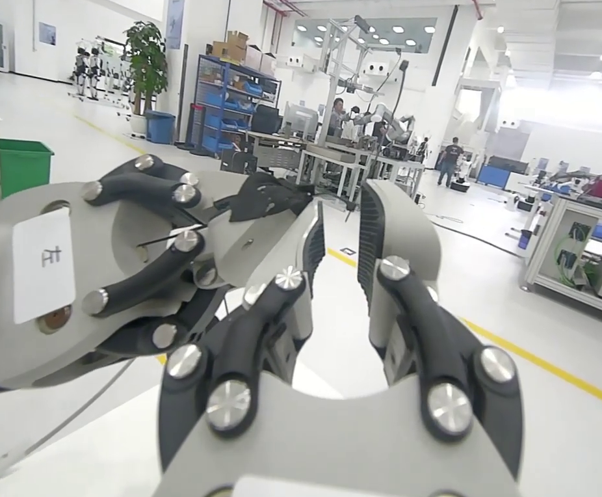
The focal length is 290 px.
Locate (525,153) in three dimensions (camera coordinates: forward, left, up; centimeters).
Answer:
(647.7, -586.2, 245.7)

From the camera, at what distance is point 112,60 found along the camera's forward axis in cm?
671.9

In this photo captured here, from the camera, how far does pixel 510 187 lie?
22.005 ft

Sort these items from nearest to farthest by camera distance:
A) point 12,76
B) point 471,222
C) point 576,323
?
point 576,323, point 471,222, point 12,76

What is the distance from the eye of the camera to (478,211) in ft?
18.395

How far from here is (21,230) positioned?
0.406ft

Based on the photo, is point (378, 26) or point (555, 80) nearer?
point (555, 80)

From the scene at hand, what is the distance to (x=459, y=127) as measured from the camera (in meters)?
6.875

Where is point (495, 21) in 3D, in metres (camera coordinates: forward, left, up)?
(5.990, -4.993, 5.827)

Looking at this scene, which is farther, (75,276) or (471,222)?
(471,222)

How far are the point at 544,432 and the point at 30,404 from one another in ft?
6.379

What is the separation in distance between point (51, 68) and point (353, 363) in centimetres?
926.7

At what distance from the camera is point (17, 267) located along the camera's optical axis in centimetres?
12.0

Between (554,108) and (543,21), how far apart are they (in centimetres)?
210.6

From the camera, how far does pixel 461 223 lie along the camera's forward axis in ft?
14.435

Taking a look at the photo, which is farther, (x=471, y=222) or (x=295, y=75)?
(x=295, y=75)

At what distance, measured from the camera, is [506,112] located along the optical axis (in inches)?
256.34

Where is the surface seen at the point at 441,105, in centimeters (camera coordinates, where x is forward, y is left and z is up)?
(683.2, -378.6, 386.7)

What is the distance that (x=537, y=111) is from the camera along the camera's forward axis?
6155 millimetres

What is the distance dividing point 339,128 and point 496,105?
520.9cm

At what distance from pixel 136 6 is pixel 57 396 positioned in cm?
937.6

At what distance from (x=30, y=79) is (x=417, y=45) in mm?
9424

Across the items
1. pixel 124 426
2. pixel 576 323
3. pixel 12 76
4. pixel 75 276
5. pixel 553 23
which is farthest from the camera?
pixel 12 76
